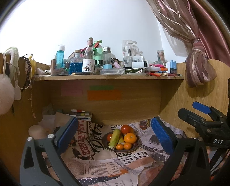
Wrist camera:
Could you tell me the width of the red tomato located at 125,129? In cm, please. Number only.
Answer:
5.2
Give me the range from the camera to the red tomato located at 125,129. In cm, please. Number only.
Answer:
40.7
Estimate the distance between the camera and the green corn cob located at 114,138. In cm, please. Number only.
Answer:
36.9
